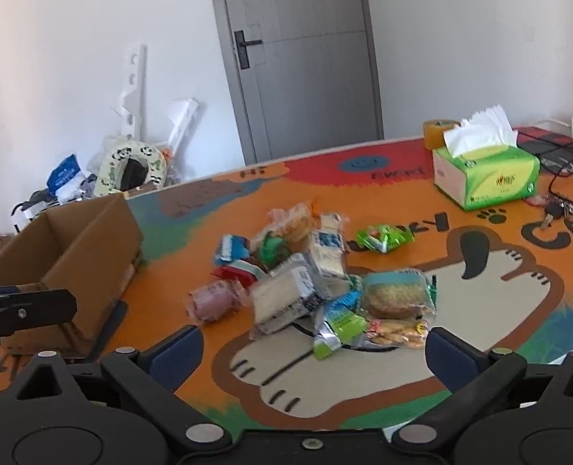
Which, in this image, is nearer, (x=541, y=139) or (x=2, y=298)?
(x=2, y=298)

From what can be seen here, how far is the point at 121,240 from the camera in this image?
16.41 inches

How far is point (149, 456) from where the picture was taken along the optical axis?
48 mm

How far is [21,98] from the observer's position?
176.8 centimetres

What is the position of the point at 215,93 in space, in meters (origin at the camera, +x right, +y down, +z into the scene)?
(-0.417, -0.799, 1.964)

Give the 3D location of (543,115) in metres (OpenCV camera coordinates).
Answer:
(0.683, -0.324, 0.761)

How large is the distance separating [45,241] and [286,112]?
1806 millimetres

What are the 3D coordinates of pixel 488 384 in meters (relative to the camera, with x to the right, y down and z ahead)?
(0.045, 0.034, 0.068)

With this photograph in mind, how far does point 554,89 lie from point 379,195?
64.9 centimetres

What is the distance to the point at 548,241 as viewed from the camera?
0.343 metres

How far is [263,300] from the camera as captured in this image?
321 millimetres

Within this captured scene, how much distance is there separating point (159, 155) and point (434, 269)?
169.5 centimetres

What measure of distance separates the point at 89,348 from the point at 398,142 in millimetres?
681

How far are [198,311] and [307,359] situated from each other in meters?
0.115

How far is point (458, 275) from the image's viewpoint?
333 millimetres

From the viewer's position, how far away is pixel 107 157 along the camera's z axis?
1.692 m

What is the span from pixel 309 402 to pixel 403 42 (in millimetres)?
1741

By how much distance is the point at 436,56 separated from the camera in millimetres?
1258

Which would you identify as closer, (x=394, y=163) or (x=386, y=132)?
(x=394, y=163)

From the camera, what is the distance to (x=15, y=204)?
6.805ft

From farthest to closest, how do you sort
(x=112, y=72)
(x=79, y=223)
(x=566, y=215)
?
(x=112, y=72), (x=79, y=223), (x=566, y=215)

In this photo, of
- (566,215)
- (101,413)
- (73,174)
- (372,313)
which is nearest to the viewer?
(101,413)

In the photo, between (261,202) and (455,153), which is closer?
(455,153)
